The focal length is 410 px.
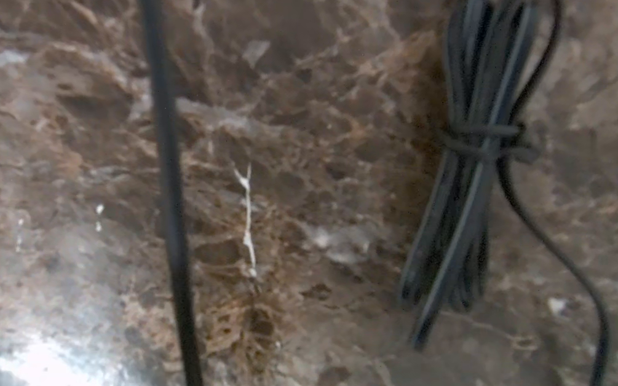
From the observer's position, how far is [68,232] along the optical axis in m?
0.090

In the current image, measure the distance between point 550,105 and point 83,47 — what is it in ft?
0.353

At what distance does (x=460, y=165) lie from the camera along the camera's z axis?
0.098 m

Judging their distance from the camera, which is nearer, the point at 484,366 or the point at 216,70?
the point at 216,70

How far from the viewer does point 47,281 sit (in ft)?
0.296

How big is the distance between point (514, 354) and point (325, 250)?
0.181 feet

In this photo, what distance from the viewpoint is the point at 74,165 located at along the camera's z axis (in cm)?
8.8

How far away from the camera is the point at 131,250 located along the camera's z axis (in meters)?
0.094

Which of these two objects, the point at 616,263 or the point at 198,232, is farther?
the point at 616,263

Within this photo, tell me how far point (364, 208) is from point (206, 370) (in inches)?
2.18

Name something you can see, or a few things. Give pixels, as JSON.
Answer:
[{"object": "thin black cable", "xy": [165, 148]}]

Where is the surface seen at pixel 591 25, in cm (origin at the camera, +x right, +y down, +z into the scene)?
(6.0, -3.5, 11.2)

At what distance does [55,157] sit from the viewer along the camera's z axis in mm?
87

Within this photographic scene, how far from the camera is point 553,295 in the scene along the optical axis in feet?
0.394

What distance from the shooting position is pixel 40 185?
8.7cm

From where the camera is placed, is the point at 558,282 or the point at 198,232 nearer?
the point at 198,232

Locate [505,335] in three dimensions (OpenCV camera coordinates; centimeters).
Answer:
(4.7, 3.4, 11.9)
